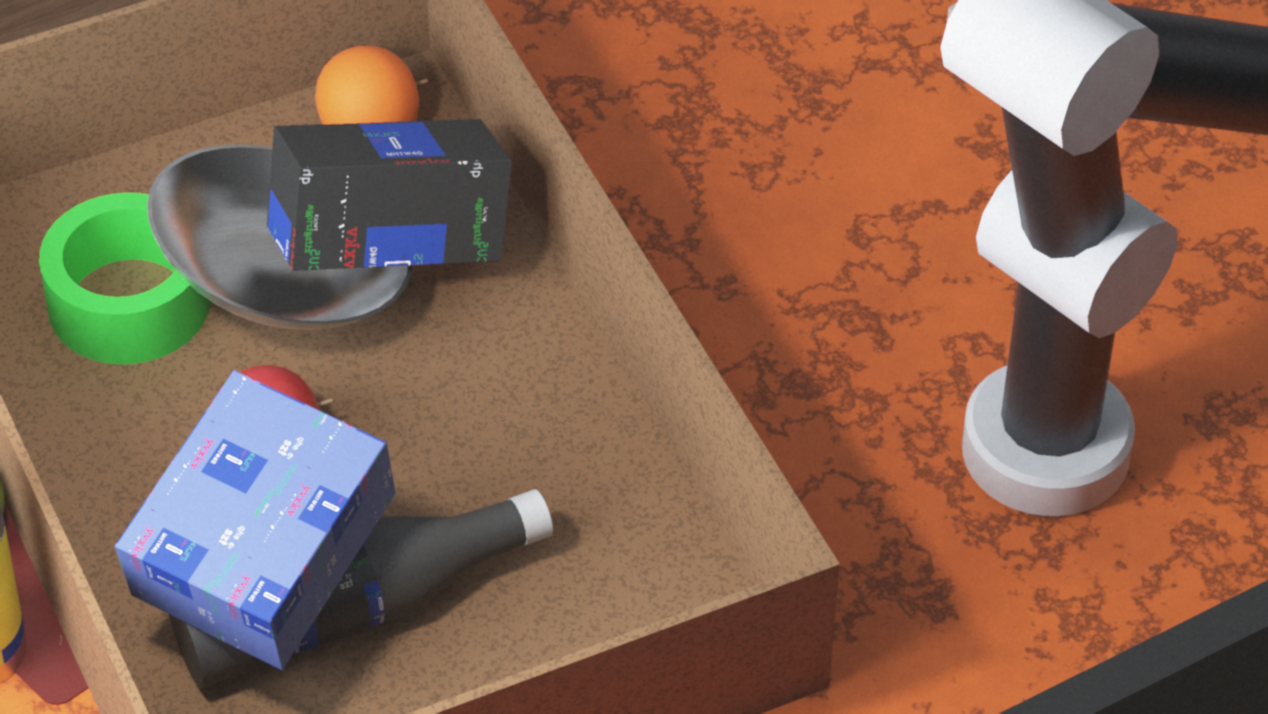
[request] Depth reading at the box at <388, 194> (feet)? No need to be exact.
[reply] 8
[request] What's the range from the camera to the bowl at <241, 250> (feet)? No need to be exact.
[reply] 8
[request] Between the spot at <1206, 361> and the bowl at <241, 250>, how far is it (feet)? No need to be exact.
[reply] 2
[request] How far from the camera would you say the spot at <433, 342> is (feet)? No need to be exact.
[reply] 8
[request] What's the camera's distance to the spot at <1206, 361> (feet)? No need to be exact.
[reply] 8
